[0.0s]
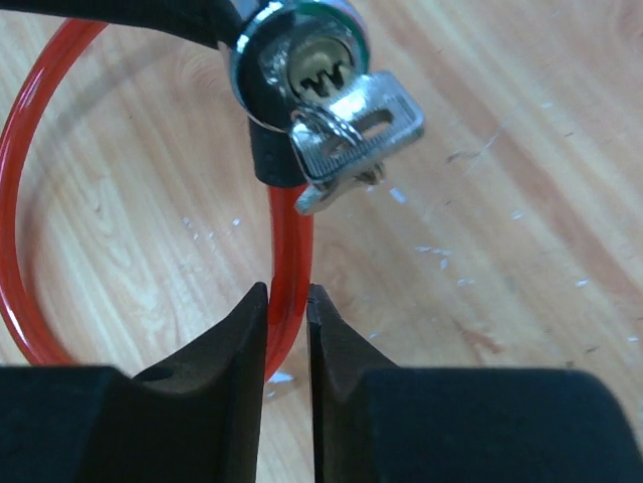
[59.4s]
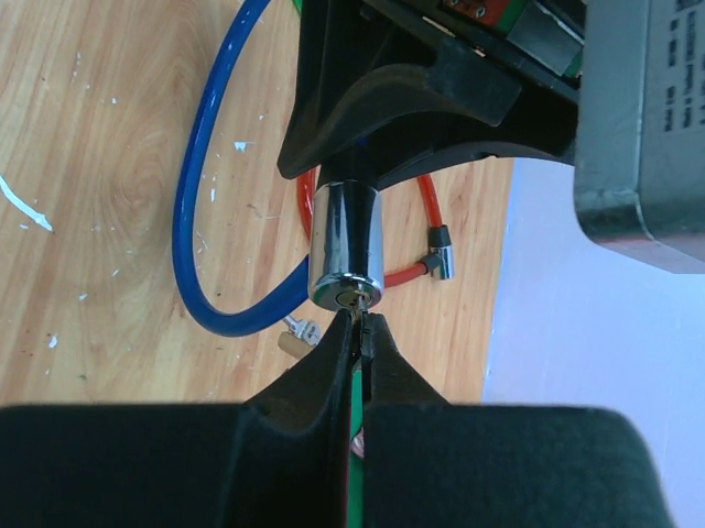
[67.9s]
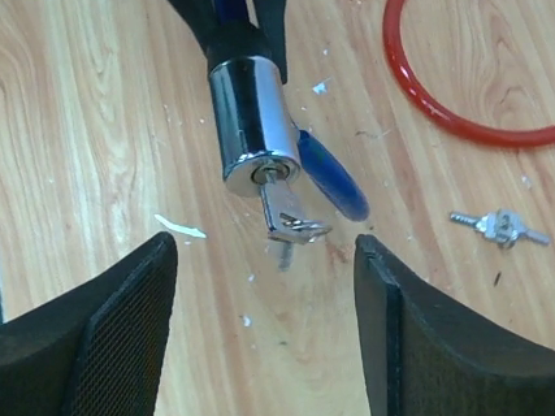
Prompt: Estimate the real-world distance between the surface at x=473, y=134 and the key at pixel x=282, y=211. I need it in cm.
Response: My estimate is 26.7cm.

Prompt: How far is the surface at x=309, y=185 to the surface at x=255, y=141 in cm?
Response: roughly 21.1cm

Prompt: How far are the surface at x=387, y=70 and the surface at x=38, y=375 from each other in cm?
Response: Just about 36.9cm.

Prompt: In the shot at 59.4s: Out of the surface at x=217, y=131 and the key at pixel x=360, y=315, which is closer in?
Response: The key at pixel x=360, y=315, I think.

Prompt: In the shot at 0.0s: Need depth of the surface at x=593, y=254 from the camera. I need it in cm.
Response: I'd estimate 19.3cm.

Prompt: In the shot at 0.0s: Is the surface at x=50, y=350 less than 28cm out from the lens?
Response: yep

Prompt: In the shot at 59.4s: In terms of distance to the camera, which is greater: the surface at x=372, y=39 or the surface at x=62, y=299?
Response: The surface at x=62, y=299 is deeper.

